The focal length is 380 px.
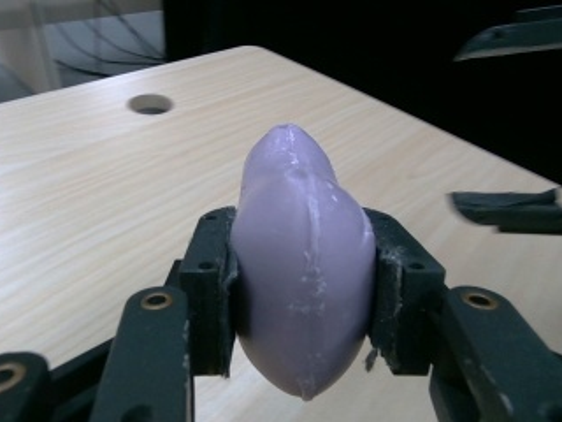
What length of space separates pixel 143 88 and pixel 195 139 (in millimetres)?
132

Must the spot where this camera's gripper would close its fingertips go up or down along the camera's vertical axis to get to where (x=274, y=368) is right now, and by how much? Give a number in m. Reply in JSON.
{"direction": "down", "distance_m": 0.026}

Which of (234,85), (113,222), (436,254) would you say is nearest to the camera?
(113,222)

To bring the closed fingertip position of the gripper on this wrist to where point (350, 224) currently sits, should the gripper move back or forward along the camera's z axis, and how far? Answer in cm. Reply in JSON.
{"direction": "back", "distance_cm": 3.4}

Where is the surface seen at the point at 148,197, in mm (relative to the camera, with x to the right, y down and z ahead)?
(-110, -11, 312)

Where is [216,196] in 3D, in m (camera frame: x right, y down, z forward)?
(-0.056, -0.013, 0.327)

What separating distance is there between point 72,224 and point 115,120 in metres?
0.160

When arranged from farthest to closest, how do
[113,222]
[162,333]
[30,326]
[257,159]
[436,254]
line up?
1. [436,254]
2. [113,222]
3. [30,326]
4. [257,159]
5. [162,333]

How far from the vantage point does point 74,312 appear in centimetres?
22.4

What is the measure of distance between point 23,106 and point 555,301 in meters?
0.522

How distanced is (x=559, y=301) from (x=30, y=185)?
16.76 inches

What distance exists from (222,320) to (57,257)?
22.5cm

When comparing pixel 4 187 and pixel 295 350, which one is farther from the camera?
pixel 4 187

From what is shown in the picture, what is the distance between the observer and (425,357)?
0.079m

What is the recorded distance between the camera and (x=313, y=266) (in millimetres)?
73

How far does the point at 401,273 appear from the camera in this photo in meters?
0.076

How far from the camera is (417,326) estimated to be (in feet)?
0.255

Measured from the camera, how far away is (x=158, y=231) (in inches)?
11.24

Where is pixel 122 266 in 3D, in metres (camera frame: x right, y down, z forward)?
(-0.109, 0.038, 0.255)

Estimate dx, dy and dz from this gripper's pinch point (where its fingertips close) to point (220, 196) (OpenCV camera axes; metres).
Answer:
(-0.057, -0.020, 0.214)

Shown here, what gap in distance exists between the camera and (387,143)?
0.448 m

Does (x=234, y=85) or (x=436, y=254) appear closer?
(x=436, y=254)

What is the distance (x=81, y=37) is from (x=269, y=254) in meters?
2.264

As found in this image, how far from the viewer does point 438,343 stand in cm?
7.4

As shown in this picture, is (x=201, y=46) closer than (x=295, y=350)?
No

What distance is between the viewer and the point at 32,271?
24.0cm

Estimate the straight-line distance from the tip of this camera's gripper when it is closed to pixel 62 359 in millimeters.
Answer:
169
